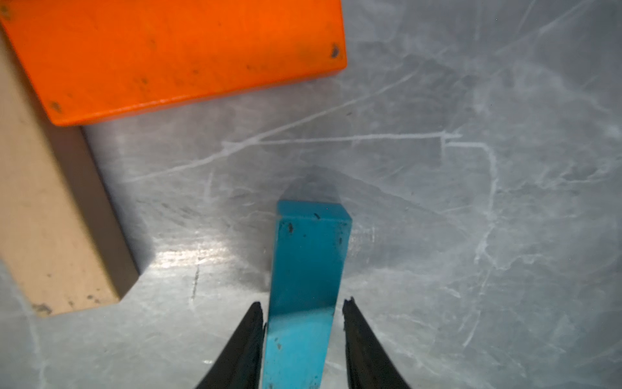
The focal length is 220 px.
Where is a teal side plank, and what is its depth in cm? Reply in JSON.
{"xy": [314, 226], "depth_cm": 7.9}
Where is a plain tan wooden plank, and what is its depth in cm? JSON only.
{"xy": [65, 255], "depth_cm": 7.6}
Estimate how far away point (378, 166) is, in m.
0.095
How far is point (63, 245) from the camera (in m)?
0.075
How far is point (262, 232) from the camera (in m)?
0.099
